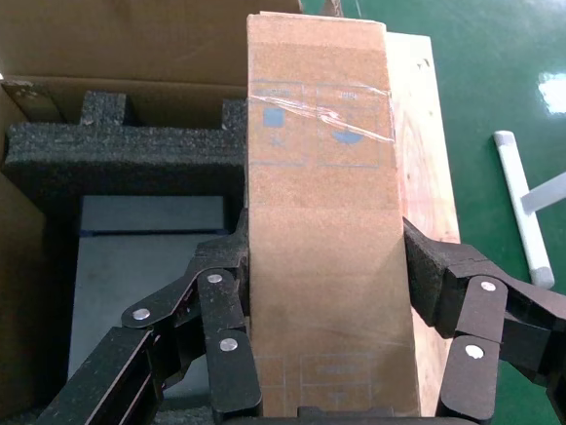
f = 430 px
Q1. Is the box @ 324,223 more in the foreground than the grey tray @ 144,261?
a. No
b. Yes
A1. b

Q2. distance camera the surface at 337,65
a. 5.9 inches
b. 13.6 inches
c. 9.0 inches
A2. a

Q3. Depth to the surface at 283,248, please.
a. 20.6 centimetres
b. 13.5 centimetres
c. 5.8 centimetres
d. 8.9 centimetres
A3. b

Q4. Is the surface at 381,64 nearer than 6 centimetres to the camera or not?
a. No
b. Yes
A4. a

